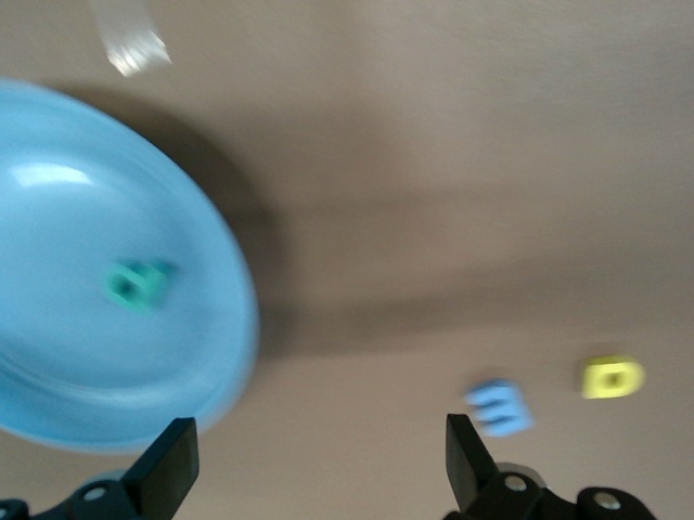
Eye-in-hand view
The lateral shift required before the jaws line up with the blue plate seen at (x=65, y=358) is 0.156 m to the left.
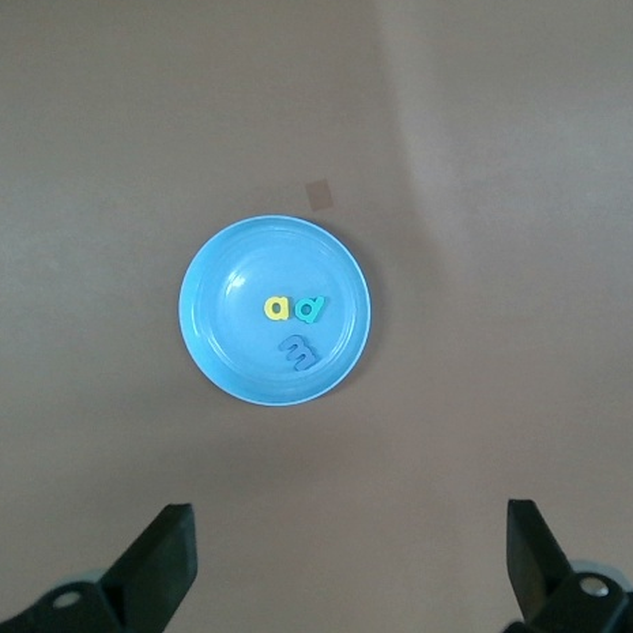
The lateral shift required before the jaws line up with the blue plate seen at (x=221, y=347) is 0.167 m to the left.
